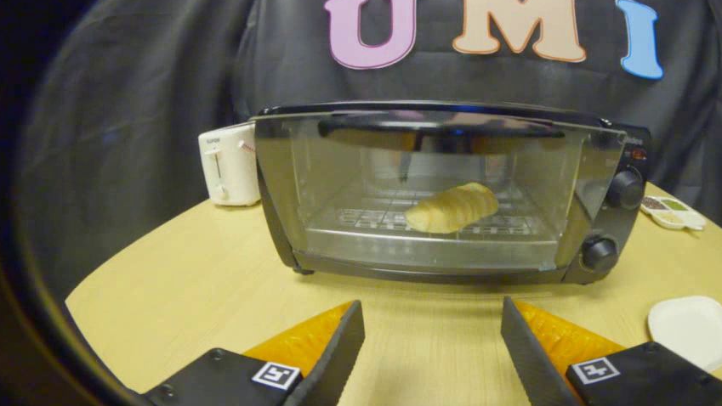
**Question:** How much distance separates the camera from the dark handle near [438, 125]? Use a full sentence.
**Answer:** In camera coordinates, the dark handle near [438, 125] has a depth of 16.3 cm.

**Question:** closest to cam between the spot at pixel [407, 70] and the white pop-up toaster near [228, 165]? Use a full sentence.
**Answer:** From the camera's viewpoint, the closer of the spot at pixel [407, 70] and the white pop-up toaster near [228, 165] is the white pop-up toaster near [228, 165].

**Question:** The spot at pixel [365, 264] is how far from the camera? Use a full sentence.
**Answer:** Looking through the camera, the spot at pixel [365, 264] is about 26.1 cm away.

